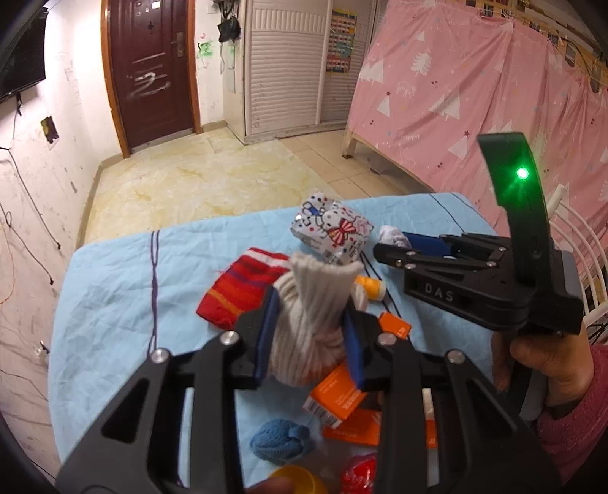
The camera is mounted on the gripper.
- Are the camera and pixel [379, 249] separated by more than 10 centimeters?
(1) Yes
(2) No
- (1) Yes
